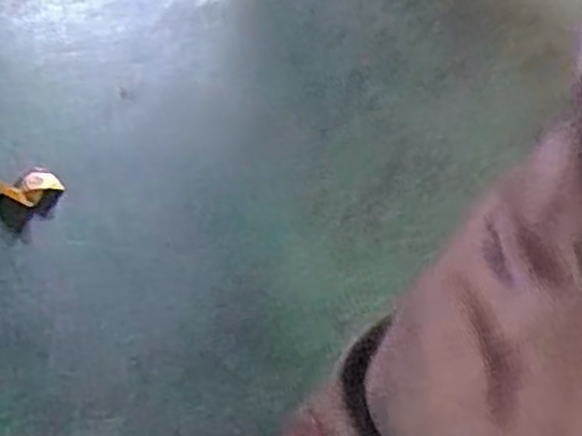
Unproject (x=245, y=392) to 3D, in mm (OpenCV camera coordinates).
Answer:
(-18, 68, 320)

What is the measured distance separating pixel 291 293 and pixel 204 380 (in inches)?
2.21

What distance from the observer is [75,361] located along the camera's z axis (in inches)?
12.63

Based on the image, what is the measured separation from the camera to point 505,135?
425 mm

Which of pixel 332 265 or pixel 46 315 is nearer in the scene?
pixel 46 315

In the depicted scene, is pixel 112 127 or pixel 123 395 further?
pixel 112 127

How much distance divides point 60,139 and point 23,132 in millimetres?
20

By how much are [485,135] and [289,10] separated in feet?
0.469

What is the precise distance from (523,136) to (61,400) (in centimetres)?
26.0

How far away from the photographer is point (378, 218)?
385 millimetres

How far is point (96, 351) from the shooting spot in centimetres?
32.3

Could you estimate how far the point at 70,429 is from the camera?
0.987 feet

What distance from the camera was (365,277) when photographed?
36.1cm

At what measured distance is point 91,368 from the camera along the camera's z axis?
12.56 inches

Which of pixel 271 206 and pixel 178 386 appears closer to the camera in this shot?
pixel 178 386

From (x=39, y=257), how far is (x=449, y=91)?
0.236m

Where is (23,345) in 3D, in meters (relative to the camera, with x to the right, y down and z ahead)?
(-0.104, 0.049, 0.323)

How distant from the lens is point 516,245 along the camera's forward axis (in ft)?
0.620

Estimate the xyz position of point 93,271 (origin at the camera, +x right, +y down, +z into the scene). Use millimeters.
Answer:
(-83, 22, 350)

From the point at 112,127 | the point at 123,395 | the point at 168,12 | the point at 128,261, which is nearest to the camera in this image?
the point at 123,395

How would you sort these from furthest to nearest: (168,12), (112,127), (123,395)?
(168,12)
(112,127)
(123,395)

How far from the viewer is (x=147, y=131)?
406 mm

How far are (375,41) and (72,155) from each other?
7.53 inches
